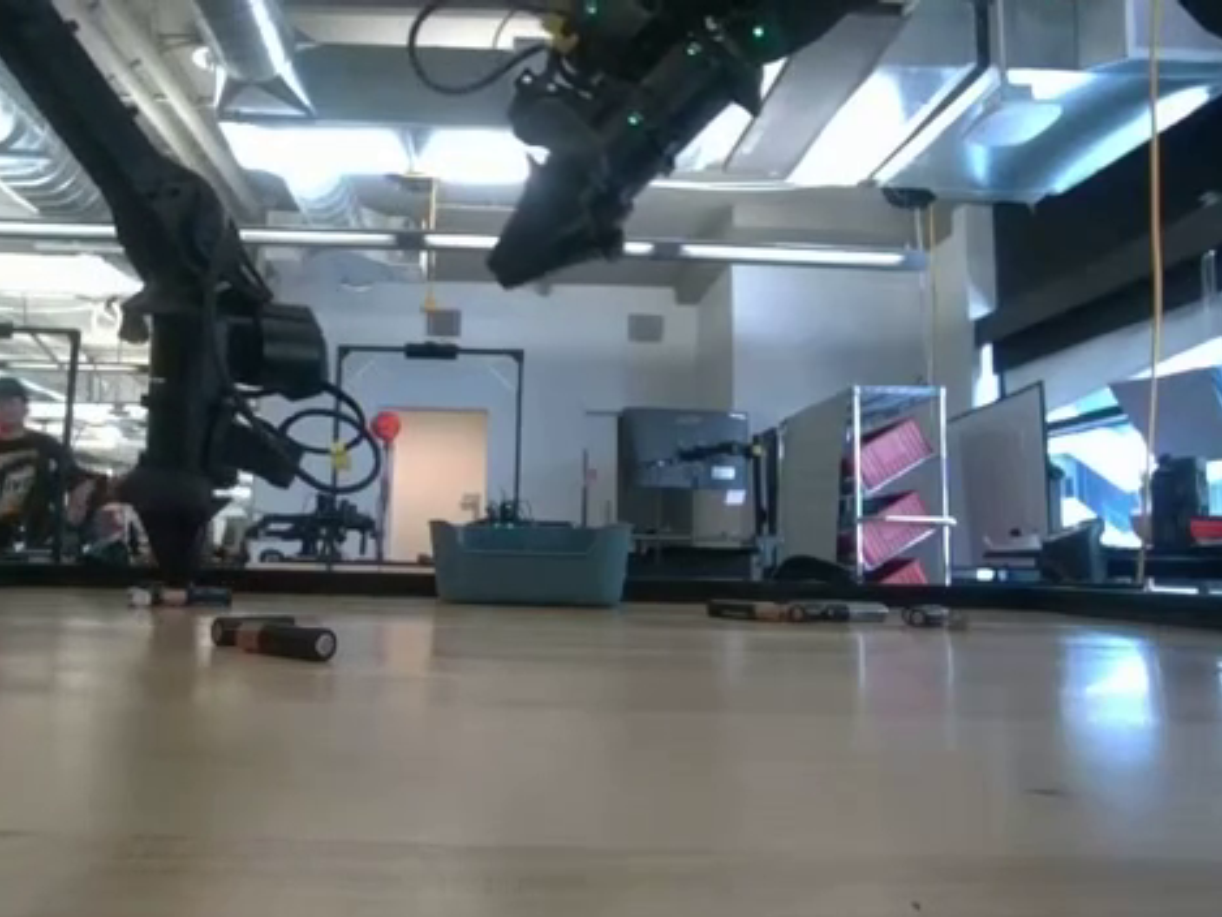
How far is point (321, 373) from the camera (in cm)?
68.2
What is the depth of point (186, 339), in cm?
59.7
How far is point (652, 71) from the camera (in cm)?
57.0
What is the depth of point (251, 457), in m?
0.616
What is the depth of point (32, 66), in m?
0.541
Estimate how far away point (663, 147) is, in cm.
56.4
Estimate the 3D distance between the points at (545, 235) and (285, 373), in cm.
23.3
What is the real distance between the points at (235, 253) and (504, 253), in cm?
19.6
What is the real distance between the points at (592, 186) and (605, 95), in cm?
9.7
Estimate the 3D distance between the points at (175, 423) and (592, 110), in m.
0.360
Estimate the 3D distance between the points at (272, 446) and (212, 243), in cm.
14.9
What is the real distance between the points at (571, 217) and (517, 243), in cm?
4.2
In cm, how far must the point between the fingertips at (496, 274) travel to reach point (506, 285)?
1.8
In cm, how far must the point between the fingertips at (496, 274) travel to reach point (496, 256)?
2.4
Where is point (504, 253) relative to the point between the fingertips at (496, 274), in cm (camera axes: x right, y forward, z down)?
0.6, -2.6, -0.8
